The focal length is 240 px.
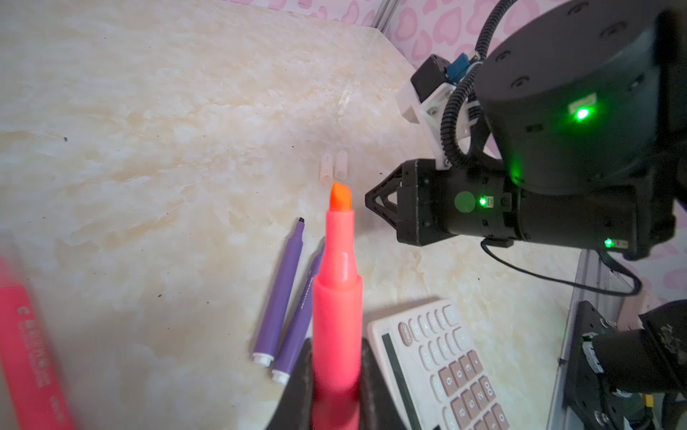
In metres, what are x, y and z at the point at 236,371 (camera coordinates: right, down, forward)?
(-0.069, 0.103, 0.169)

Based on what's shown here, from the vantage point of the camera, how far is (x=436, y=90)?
0.652 ft

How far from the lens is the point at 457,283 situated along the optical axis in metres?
0.304

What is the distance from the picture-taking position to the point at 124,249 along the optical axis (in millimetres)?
177

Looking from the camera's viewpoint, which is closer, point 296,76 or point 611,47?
point 611,47

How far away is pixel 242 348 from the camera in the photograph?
177 mm

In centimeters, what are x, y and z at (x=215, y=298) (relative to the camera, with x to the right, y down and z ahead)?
(-9.2, 6.0, 18.6)

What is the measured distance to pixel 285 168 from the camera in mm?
280

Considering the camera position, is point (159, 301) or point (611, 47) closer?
point (611, 47)

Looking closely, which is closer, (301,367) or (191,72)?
(301,367)

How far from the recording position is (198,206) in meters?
0.216

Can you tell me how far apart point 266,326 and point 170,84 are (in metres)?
0.270

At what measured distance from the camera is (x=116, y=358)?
14.8cm

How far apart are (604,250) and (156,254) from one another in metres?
0.288

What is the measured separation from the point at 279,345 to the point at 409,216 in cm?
13.9

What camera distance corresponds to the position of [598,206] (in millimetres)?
123

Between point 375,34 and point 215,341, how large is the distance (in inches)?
28.90

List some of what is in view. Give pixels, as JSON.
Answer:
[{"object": "pink-red pen", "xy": [336, 316]}]
